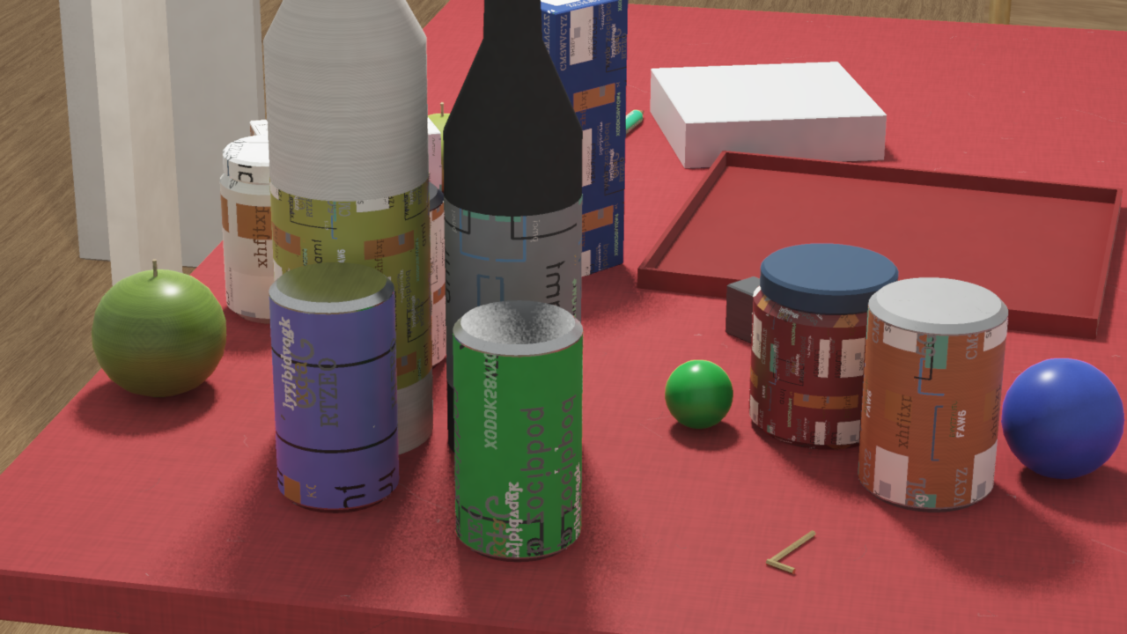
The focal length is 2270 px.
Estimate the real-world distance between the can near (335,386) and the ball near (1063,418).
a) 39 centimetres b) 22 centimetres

a

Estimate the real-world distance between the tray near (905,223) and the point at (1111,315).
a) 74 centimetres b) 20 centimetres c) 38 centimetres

b

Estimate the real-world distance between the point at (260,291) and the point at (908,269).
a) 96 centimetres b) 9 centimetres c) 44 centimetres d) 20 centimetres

c

